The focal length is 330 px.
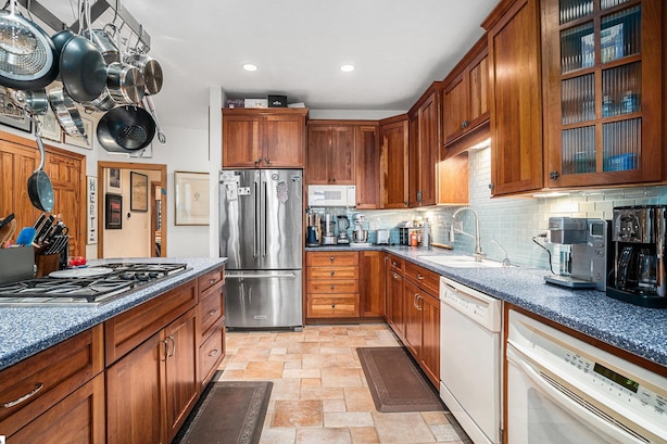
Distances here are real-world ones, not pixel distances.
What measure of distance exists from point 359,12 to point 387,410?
2711 mm

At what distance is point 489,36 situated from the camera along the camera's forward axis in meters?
2.13

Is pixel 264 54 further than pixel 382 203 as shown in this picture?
No

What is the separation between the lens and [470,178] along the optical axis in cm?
309

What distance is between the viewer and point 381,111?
4.41m

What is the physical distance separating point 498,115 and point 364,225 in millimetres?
2583

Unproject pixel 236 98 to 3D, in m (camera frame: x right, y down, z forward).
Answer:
(-1.17, -1.48, 3.92)

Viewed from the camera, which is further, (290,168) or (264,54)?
(290,168)

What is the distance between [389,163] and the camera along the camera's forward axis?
13.5ft

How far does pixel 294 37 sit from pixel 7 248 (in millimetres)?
2303

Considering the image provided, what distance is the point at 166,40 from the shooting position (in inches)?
106

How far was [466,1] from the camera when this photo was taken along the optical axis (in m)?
2.20

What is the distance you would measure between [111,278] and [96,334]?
0.52m

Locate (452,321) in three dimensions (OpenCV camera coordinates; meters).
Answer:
(0.71, 0.59, 1.95)

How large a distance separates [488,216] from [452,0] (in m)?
1.63

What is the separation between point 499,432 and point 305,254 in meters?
2.56

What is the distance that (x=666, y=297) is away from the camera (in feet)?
3.69

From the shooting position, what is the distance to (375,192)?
13.7ft

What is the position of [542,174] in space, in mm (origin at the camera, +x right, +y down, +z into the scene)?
(1048, -240, 1653)

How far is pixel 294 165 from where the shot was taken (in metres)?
3.69

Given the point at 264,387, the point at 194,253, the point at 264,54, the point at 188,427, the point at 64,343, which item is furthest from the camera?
the point at 194,253

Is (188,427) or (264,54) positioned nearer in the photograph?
(188,427)

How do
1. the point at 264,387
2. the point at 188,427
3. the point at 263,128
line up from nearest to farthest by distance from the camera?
the point at 188,427
the point at 264,387
the point at 263,128
